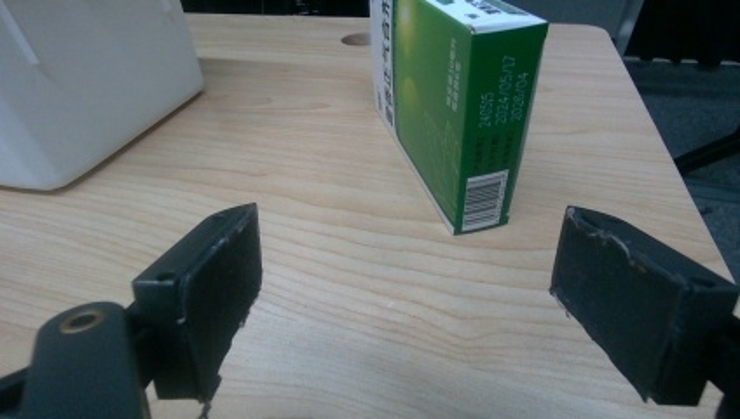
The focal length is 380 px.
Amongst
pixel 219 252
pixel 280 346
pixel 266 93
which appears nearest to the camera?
pixel 219 252

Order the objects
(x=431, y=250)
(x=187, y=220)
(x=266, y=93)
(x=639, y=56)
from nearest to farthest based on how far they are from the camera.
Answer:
(x=431, y=250), (x=187, y=220), (x=266, y=93), (x=639, y=56)

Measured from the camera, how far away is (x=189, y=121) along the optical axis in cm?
28.5

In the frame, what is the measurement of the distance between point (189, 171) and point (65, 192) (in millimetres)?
71

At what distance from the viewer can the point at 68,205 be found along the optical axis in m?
0.212

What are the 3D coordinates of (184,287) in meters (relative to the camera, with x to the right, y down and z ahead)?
(-0.030, 0.013, 0.062)

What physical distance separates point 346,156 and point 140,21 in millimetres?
166

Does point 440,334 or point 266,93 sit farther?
point 266,93

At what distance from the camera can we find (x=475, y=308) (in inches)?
5.87

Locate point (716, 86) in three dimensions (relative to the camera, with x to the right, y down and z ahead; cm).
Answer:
(132.5, -46.8, 144.0)

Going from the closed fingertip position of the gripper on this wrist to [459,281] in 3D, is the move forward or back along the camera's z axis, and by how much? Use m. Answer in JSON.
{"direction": "forward", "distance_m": 0.047}

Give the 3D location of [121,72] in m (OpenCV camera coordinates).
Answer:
(-0.159, -0.088, 0.241)

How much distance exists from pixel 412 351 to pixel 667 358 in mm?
85

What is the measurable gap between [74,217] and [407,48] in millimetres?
198

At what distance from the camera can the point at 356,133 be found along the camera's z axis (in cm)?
25.8

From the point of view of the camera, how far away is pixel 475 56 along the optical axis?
12.5 centimetres

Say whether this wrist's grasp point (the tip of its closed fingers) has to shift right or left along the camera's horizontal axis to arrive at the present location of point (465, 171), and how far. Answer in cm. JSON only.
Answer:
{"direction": "right", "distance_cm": 3.0}

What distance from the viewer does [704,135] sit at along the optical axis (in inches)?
47.05

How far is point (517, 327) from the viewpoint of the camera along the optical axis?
0.142m

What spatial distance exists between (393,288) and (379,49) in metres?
0.150

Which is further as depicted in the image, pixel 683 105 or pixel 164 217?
pixel 683 105

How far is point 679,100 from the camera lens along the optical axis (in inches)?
54.17

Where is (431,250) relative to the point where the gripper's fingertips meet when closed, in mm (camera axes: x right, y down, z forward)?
(20, 12, 61)

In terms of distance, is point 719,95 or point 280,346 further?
point 719,95

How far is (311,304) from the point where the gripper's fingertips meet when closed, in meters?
0.062

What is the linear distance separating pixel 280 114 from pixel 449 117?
0.562ft

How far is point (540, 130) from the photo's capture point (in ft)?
0.820
